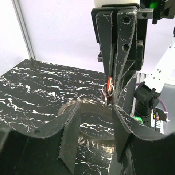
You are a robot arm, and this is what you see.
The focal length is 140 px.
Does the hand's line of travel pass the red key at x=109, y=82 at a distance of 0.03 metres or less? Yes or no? Yes
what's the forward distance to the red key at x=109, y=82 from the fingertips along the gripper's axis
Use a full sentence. The along-axis distance from the fingertips to the red key at x=109, y=82 works out to 43 millimetres.
